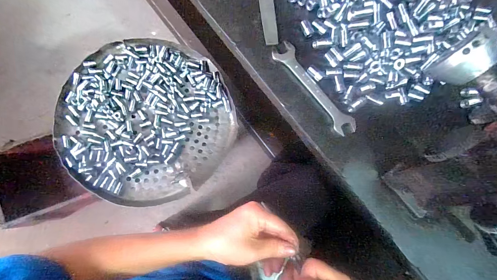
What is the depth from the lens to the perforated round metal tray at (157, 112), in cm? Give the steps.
Edges: (53, 126), (239, 126)
True size parallel to the image plane ≈ 42.3 cm
Size in pixels = 239 − 53 = 186 px
Focal length ≈ 250 px
Distance = focal length × true size ÷ size in pixels = 250 × 42.3 ÷ 186 = 56.9 cm
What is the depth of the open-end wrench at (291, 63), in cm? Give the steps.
Edges: (279, 45), (354, 133)
True size parallel to the image plane ≈ 18.3 cm
Size in pixels = √((354 − 279)² + (133 − 45)²) = 116 px
Distance = focal length × true size ÷ size in pixels = 250 × 18.3 ÷ 116 = 39.4 cm
